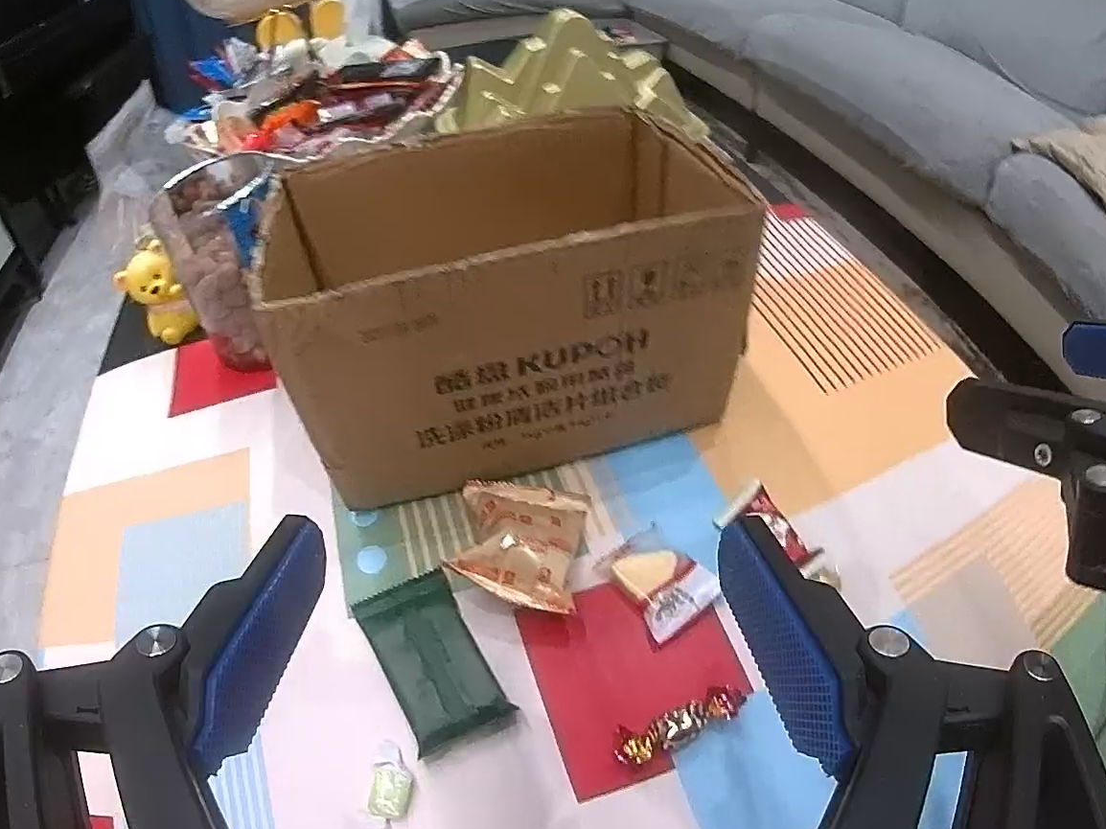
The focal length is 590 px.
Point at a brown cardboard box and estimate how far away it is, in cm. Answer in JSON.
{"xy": [530, 295], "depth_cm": 24.4}
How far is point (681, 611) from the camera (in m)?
0.262
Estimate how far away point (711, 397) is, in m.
0.329
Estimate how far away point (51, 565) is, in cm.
30.2
